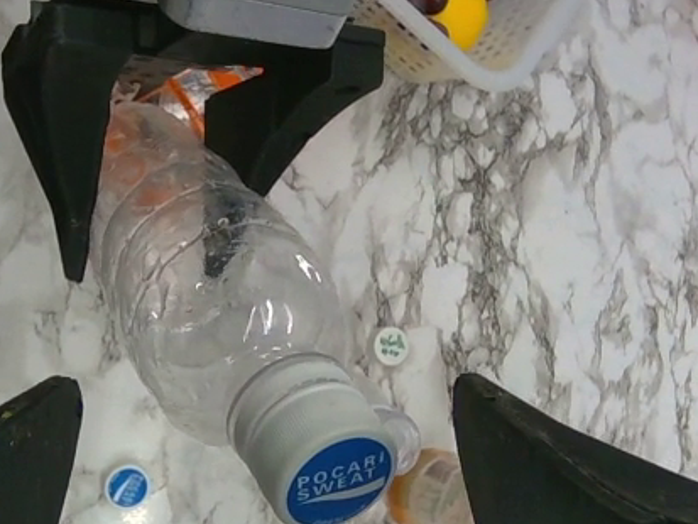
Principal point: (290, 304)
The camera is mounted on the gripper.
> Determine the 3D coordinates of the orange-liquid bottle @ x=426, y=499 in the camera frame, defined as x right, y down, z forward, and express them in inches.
[3.6, 5.1, 17.3]
